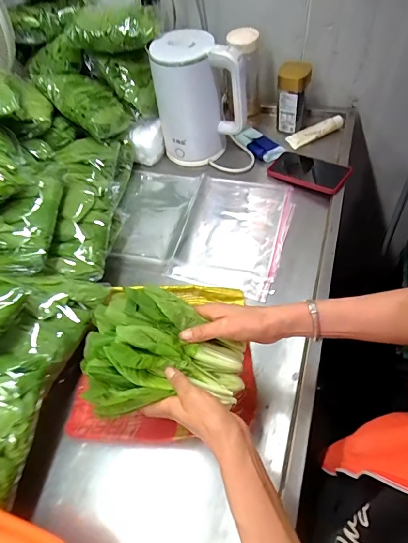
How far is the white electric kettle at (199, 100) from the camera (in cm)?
79.2
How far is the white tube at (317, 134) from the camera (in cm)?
86.1
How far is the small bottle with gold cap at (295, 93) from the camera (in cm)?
82.5
